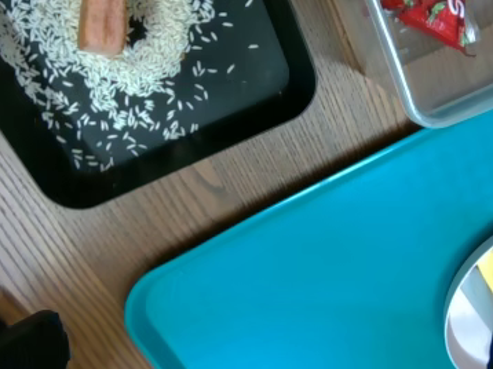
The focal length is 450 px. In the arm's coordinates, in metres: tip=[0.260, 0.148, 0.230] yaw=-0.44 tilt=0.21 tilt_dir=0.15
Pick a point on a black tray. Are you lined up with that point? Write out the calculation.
Black tray: at (245, 109)
Going straight down, the gripper lands at: (221, 114)
Error right in the picture ≈ 0.017 m
Error up in the picture ≈ 0.004 m
Picture right, in the arm's axes = (cos(yaw), sin(yaw)) = (cos(-0.44), sin(-0.44)) = (0.905, -0.426)
Picture up, in the arm's axes = (-sin(yaw), cos(yaw)) = (0.426, 0.905)
Move = error right × picture right + error up × picture up = 0.017 × (0.905, -0.426) + 0.004 × (0.426, 0.905) = (0.017, -0.004) m
Target = tip + move = (0.260, 0.148) + (0.017, -0.004) = (0.277, 0.144) m
Length of the move = √(0.017² + (-0.004)²) = 0.017 m
Lined up (within 0.02 m)? 0.017 < 0.02, so yes
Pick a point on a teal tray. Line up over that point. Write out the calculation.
Teal tray: at (285, 321)
Going straight down, the gripper lands at: (221, 114)
Error right in the picture ≈ 0.050 m
Error up in the picture ≈ -0.181 m
Picture right, in the arm's axes = (cos(yaw), sin(yaw)) = (cos(-0.44), sin(-0.44)) = (0.905, -0.426)
Picture up, in the arm's axes = (-sin(yaw), cos(yaw)) = (0.426, 0.905)
Move = error right × picture right + error up × picture up = 0.050 × (0.905, -0.426) + (-0.181) × (0.426, 0.905) = (-0.032, -0.185) m
Target = tip + move = (0.260, 0.148) + (-0.032, -0.185) = (0.228, -0.037) m
Length of the move = √((-0.032)² + (-0.185)²) = 0.188 m
Already lined up (within 0.02 m)? 0.188 ≥ 0.02, so no
